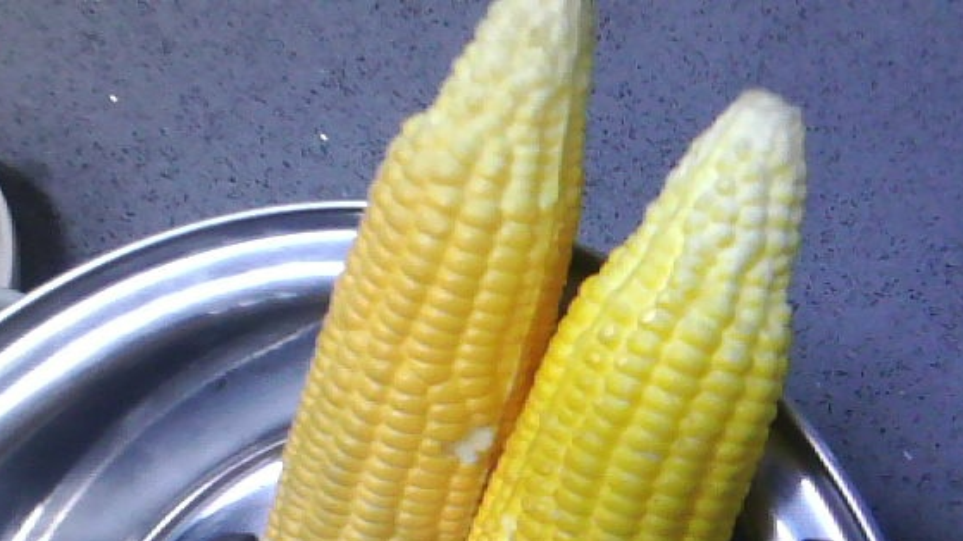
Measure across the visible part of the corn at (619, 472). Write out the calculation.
Actual size: about 4.0 cm
Opposite edges: (514, 432), (734, 517)
Apparent size = sqrt((734 - 514)^2 + (517 - 432)^2) = 236 px
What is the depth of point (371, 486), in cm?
16.2
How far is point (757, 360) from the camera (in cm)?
13.4
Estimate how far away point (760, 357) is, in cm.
13.4
